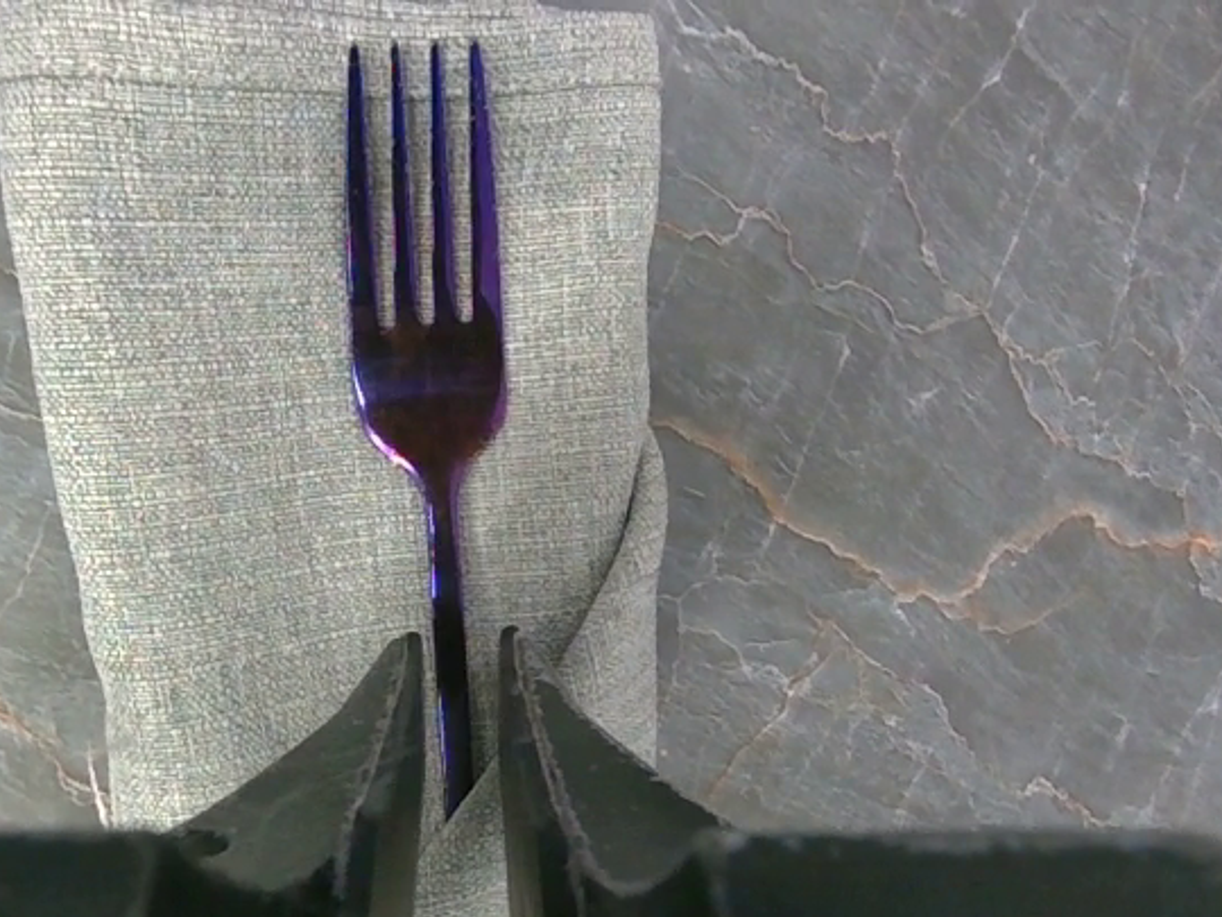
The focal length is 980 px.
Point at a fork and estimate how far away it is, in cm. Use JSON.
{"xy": [426, 367], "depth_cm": 15.0}
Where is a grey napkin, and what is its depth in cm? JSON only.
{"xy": [168, 103], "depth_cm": 13.3}
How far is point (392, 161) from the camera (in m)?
0.146
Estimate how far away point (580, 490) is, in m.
0.164
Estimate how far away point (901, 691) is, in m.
0.204
